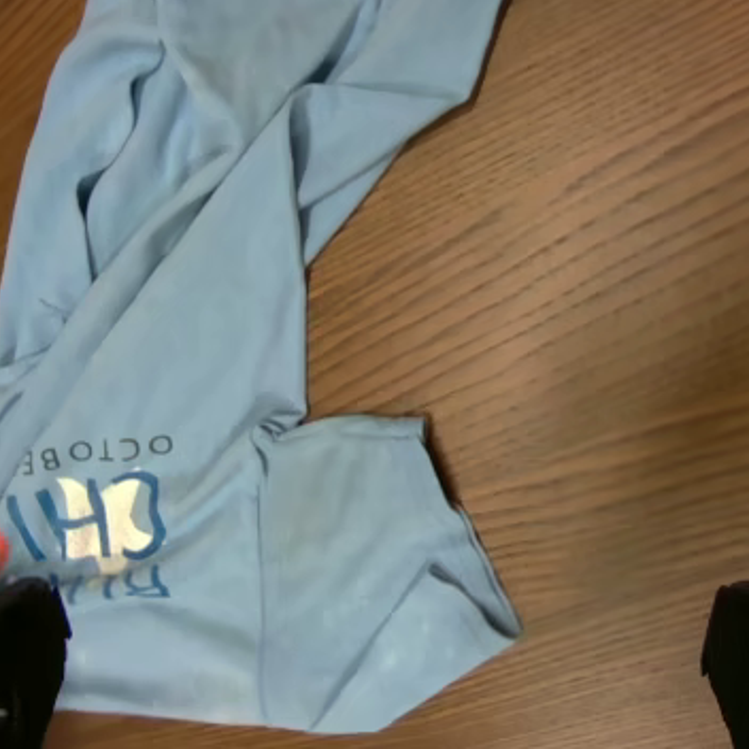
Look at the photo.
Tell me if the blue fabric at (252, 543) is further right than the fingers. no
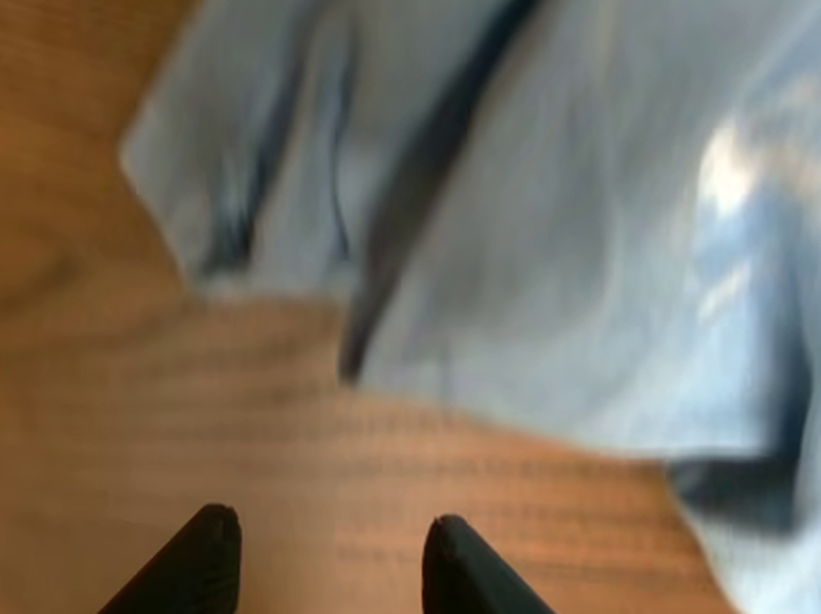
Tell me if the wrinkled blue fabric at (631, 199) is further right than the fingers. yes
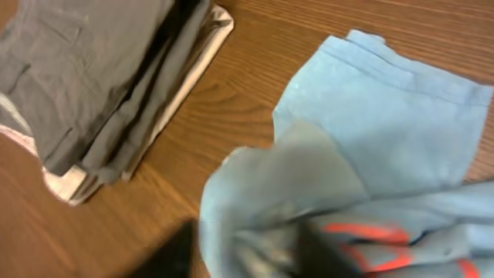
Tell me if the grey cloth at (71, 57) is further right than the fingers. no
